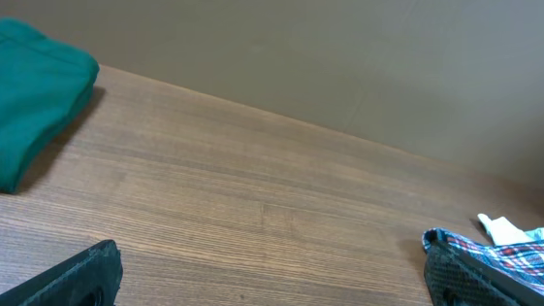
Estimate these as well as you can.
(1) Sideways adjustment for the green fabric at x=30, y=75? Tell me briefly.
Solution: That's 289 millimeters to the left.
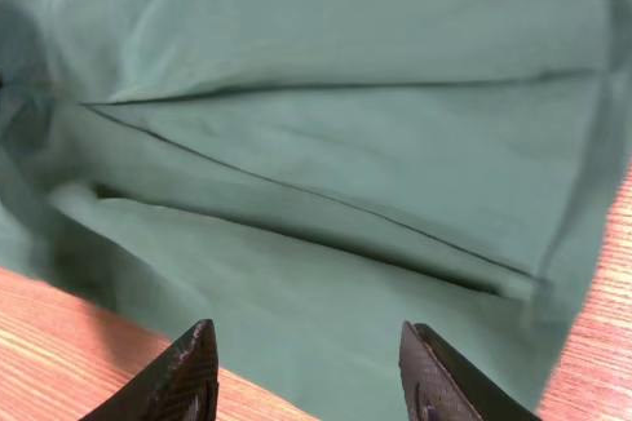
(2) Sideways adjustment for the green fabric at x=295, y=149? Tell me briefly.
Solution: That's 15 millimeters to the left.
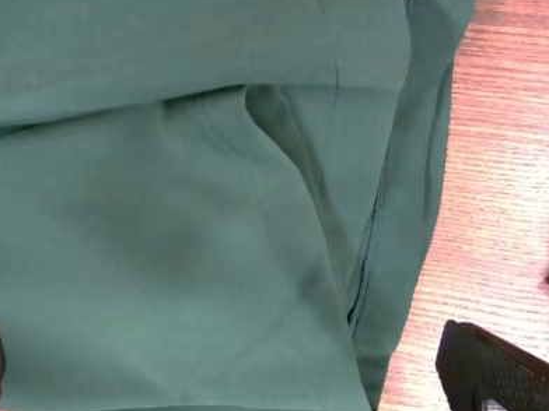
(3) Sideways adjustment for the green garment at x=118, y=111? Tell me briefly.
Solution: That's 47 millimeters to the left.
